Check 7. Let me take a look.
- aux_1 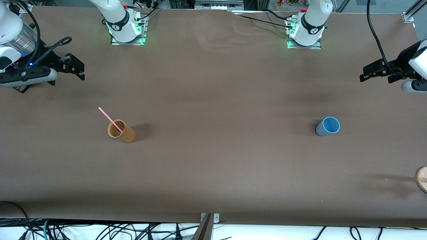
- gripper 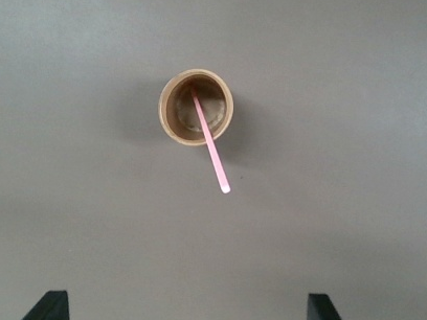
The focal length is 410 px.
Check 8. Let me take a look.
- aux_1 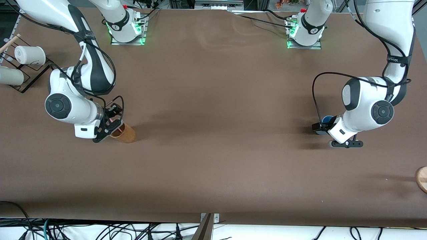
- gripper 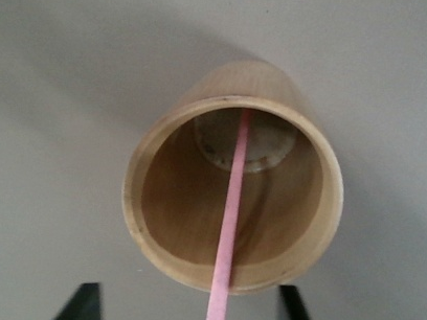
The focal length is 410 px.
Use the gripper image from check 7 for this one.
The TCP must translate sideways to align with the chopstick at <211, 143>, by 0.6 cm to the right.
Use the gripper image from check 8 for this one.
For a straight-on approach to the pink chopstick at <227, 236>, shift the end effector 1.4 cm to the right and 2.5 cm up.
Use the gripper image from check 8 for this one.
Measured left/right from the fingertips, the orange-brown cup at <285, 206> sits 4.4 cm to the right.
